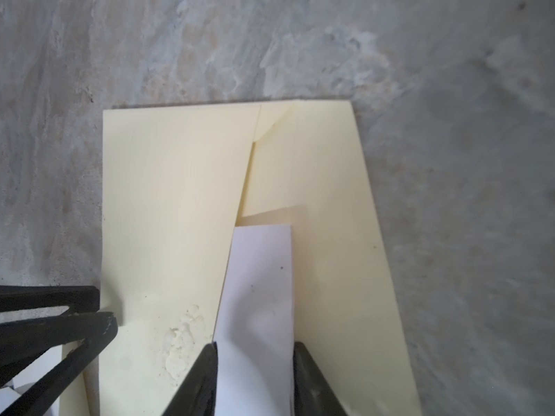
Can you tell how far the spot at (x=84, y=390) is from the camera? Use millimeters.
It's 140 mm away.
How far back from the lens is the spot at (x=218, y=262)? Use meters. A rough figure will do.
Approximately 0.10 m.
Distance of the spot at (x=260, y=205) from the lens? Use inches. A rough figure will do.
Around 4 in.
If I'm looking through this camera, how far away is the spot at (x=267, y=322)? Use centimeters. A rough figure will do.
Approximately 9 cm.
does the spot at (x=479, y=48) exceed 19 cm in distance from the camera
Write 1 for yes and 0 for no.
0
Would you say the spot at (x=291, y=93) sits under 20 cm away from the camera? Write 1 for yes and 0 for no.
1
